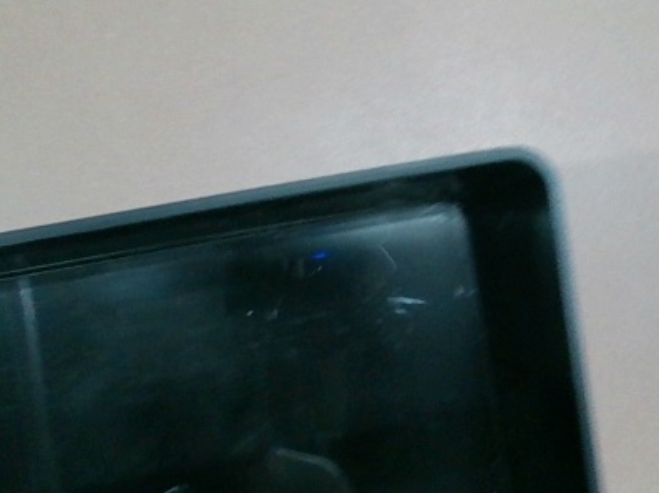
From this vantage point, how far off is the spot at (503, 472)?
286 millimetres
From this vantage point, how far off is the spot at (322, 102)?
288 millimetres
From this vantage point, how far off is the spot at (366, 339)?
286 millimetres
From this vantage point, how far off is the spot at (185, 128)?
289 millimetres
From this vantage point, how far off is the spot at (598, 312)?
288 millimetres
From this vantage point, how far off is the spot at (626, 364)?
289 millimetres
